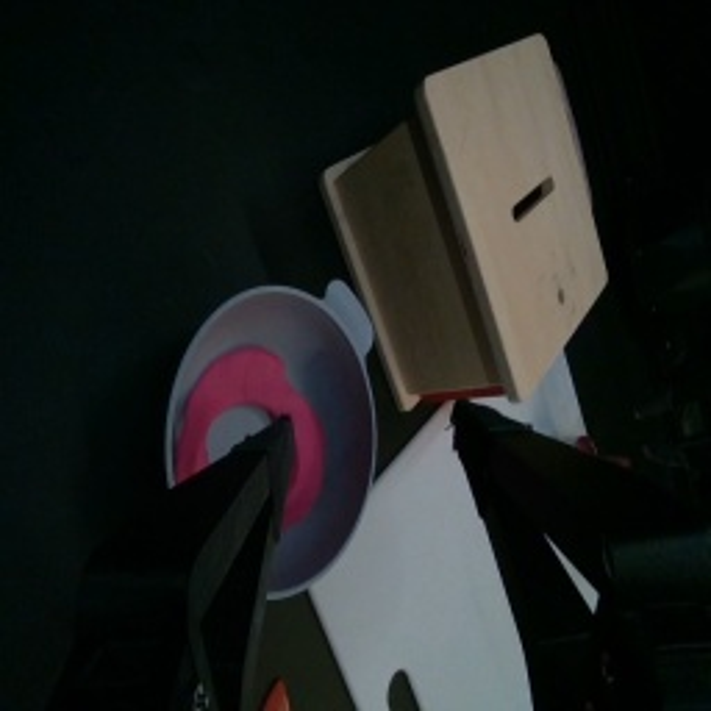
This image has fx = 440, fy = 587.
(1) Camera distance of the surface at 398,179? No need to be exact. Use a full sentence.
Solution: In camera coordinates, the surface at 398,179 has a depth of 0.29 meters.
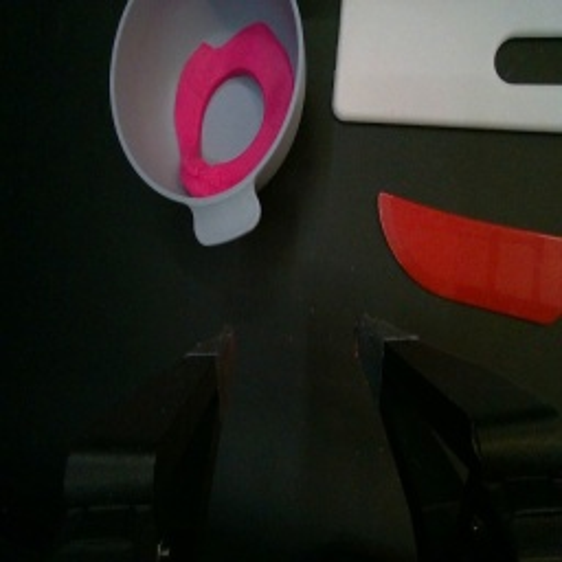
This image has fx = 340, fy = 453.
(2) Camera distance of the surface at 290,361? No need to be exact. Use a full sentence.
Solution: In camera coordinates, the surface at 290,361 has a depth of 0.24 meters.
